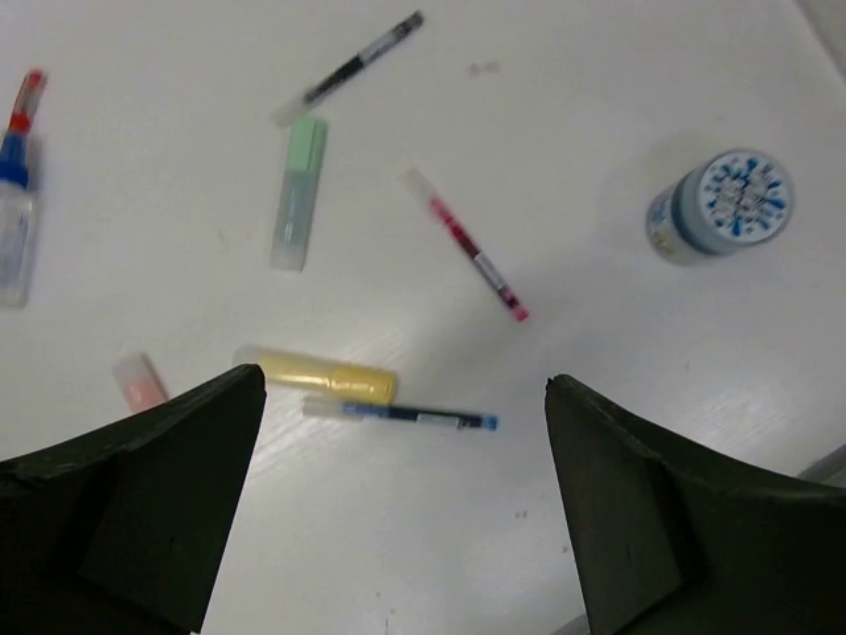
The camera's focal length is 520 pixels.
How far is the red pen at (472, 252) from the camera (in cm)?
39.4
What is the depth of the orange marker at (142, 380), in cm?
36.8
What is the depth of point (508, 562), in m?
0.37
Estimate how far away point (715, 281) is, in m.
0.39
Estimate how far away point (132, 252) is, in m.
0.39
